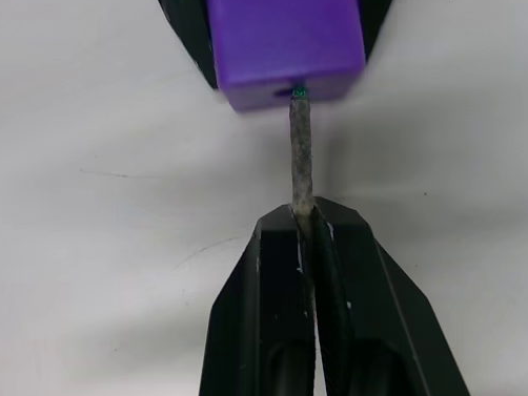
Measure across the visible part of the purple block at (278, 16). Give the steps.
Real size: about 3.0 cm
Endpoints: (211, 24), (358, 7)
Size in pixels = sqrt((358 - 211)^2 + (24 - 7)^2) = 148 px
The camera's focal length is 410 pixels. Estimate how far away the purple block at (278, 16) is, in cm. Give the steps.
Depth = focal length * real size / size in pixels = 410 * 3.0 / 148 = 8.3 cm
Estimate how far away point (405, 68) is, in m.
0.10
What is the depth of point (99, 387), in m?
0.11
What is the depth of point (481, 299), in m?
0.10
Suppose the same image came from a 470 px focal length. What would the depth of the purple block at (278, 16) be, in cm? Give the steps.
Depth = focal length * real size / size in pixels = 470 * 3.0 / 148 = 9.5 cm
